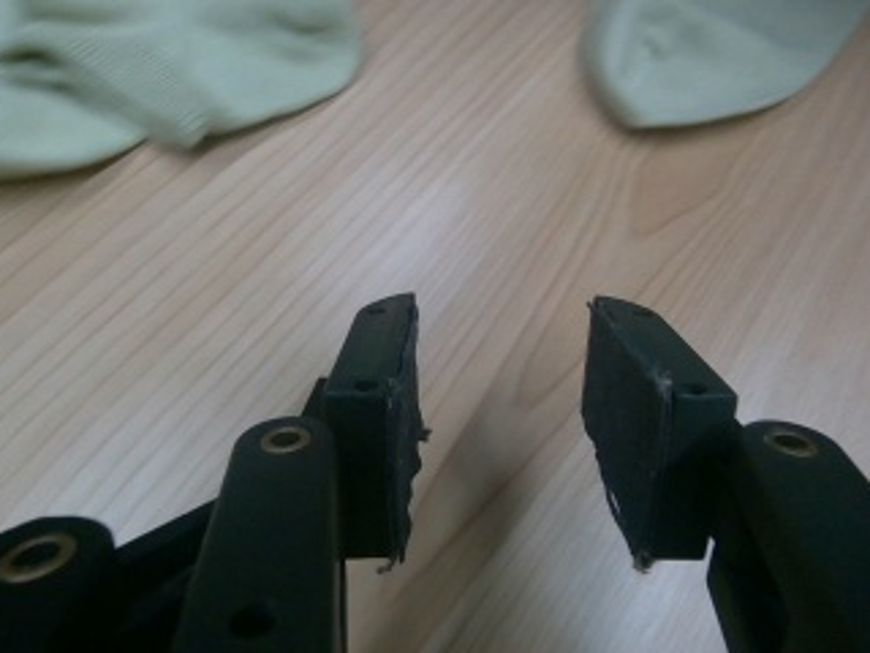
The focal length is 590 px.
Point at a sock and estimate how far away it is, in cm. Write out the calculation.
Pixel: (694, 61)
Edge pixels: (585, 63), (825, 63)
Size in pixels = 825 - 585 = 240 px
True size ≈ 8.0 cm
Distance from the camera = focal length * true size / size in pixels = 590 * 8.0 / 240 = 19.7 cm
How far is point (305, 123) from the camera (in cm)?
17.1
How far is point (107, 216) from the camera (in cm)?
15.3
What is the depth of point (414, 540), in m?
0.119
